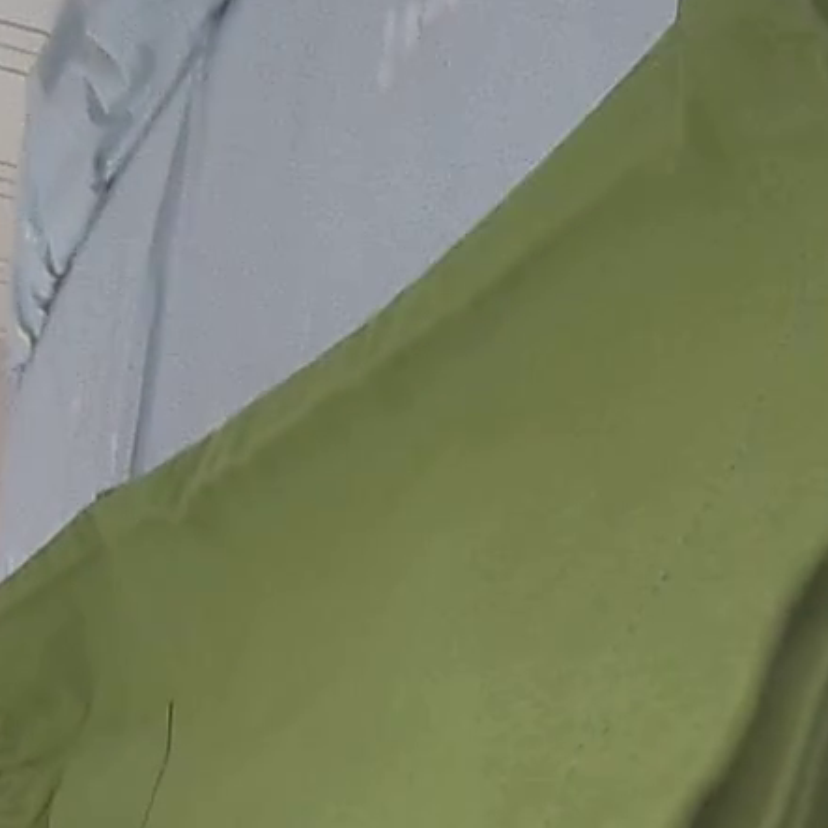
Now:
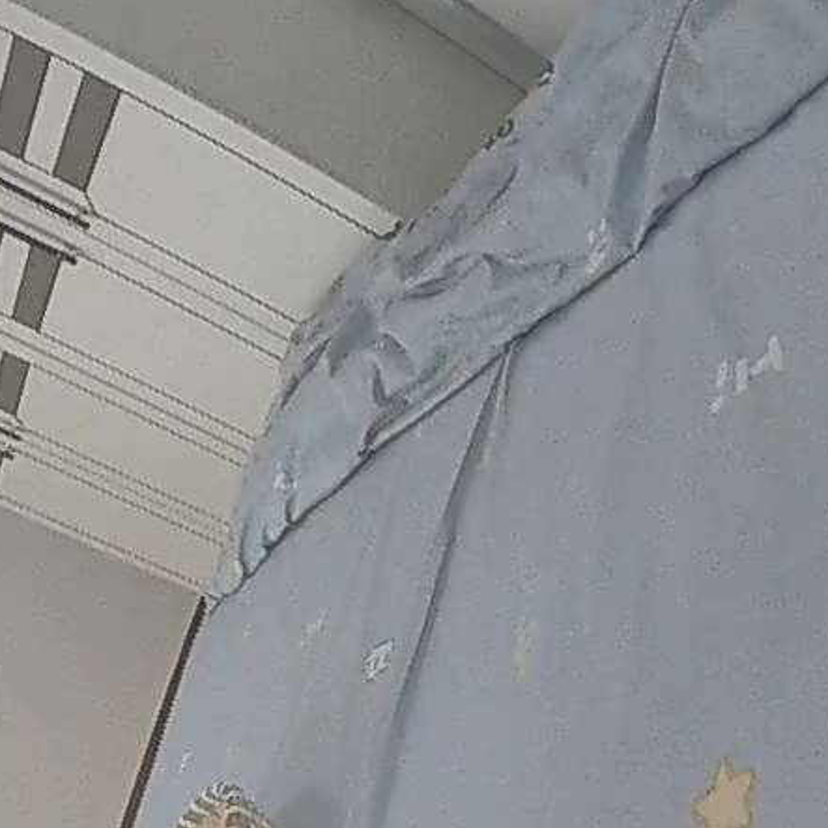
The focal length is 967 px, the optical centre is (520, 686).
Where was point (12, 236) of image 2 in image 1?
out of view
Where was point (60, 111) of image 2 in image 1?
out of view
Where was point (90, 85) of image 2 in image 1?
out of view
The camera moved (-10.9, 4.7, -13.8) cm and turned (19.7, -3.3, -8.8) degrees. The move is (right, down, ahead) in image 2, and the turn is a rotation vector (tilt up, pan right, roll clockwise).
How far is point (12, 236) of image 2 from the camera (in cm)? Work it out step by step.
Same point in image 1: out of view, so can't triangulate
Depth by eye ≈ 153.8 cm
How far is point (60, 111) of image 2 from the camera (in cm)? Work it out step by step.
Same point in image 1: out of view, so can't triangulate
Depth by eye ≈ 128.0 cm
